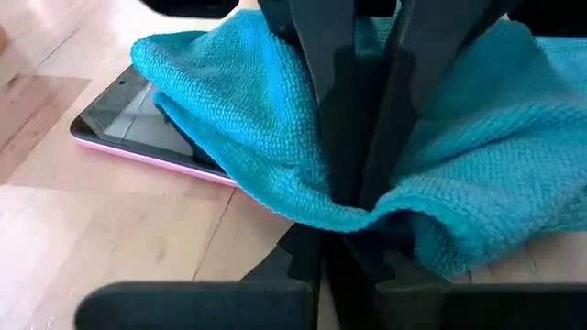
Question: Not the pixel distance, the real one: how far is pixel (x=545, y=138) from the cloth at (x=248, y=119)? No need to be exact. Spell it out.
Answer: nine centimetres

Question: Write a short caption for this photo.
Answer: Black gripper holding a blue cloth by a phone

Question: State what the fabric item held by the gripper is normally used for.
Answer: It is normally used for wiping and cleaning surfaces.

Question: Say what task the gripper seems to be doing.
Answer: Wiping or uncovering a phone

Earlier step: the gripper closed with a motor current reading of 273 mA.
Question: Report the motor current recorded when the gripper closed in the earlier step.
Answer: 273 mA

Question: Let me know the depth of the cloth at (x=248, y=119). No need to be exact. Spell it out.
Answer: nine centimetres

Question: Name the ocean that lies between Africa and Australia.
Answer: The Indian Ocean lies between Africa and Australia.

